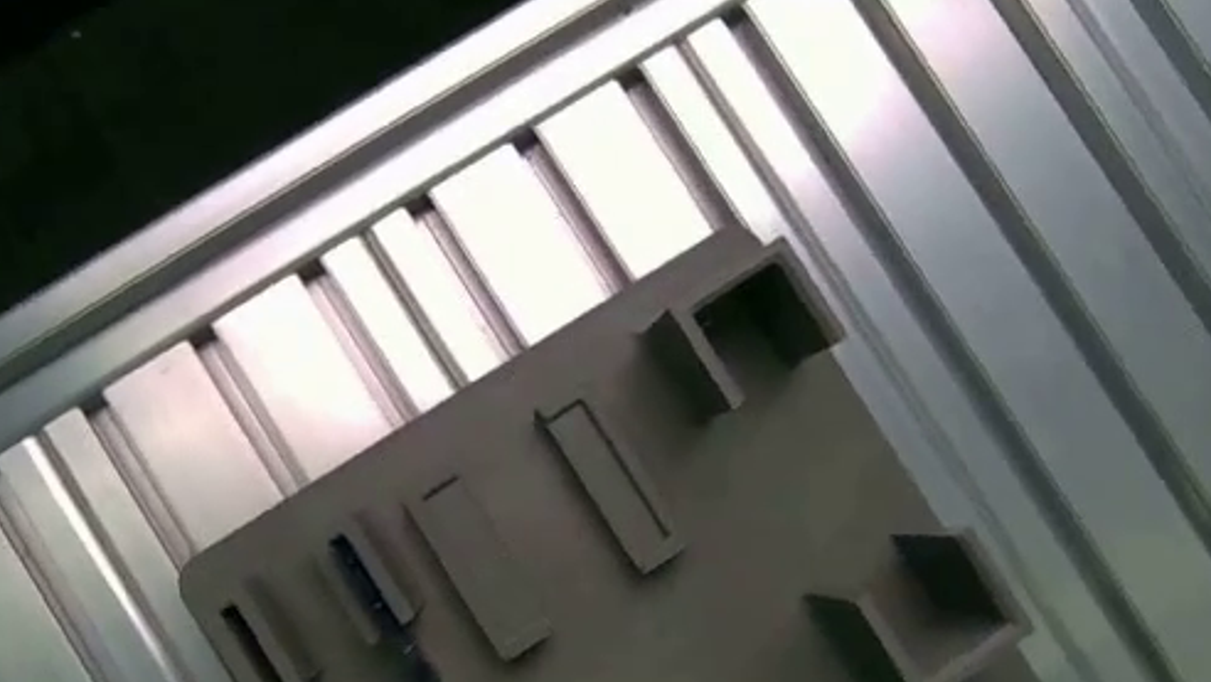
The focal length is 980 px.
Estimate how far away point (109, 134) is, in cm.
107.1
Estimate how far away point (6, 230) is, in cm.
106.3
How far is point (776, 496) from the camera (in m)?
0.297
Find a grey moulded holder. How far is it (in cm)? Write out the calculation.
Location: (934, 614)
Edge pixels: (852, 662), (990, 567)
Span in the image = sqrt((990 - 852)^2 + (662 - 567)^2) = 168 px
True span ≈ 4.8 cm
Distance from the camera = focal length * true span / span in the image = 980 * 4.8 / 168 = 28.0 cm
